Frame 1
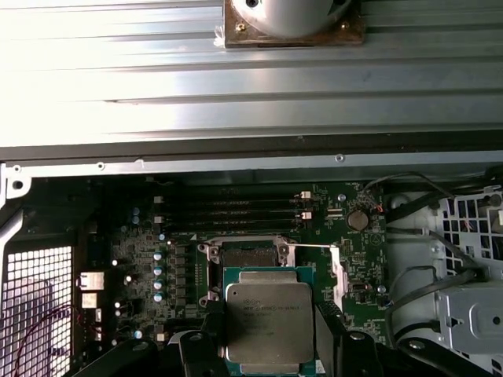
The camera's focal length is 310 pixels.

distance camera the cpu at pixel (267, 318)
~14.7 centimetres

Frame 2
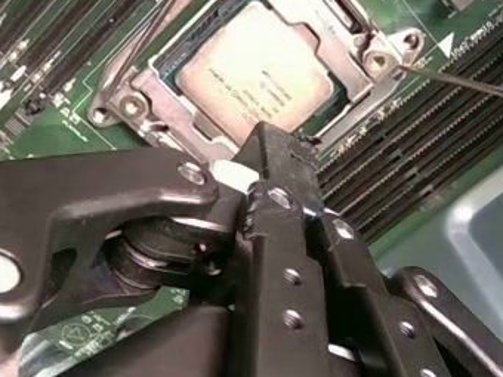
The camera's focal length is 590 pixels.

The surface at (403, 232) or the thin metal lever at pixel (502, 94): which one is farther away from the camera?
the surface at (403, 232)

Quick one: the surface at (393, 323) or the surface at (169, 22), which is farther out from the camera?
the surface at (169, 22)

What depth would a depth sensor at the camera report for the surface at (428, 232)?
~23.2 centimetres

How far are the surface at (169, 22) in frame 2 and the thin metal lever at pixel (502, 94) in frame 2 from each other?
~10.4 centimetres

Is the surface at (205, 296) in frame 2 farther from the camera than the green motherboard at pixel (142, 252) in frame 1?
no

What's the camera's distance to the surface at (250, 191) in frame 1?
~32.6 centimetres

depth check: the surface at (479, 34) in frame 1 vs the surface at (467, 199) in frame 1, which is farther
the surface at (479, 34) in frame 1

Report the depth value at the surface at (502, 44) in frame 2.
~20.0 centimetres

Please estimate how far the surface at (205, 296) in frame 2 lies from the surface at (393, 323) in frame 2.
~3.8 centimetres

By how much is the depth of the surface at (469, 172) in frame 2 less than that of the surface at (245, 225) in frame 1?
9.6 centimetres

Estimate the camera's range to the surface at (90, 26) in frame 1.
~36.2 centimetres

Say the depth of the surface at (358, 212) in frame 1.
~31.6 centimetres

